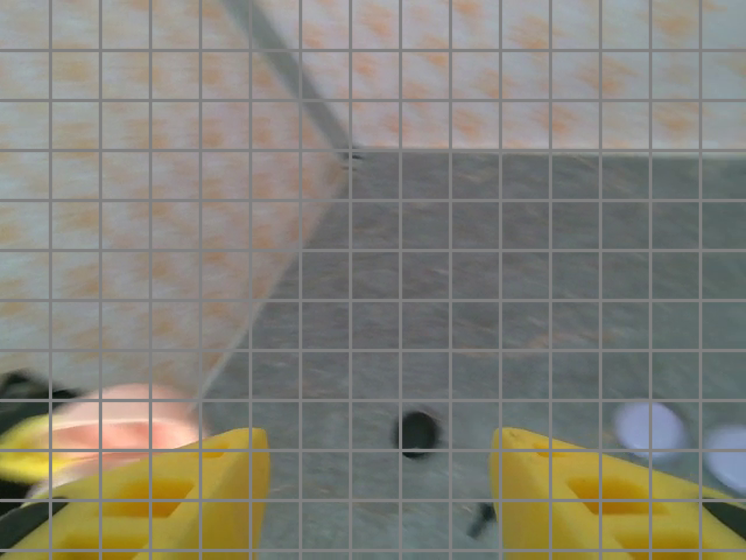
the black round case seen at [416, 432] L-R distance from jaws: 41 mm to the right
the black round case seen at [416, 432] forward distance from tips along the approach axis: 294 mm
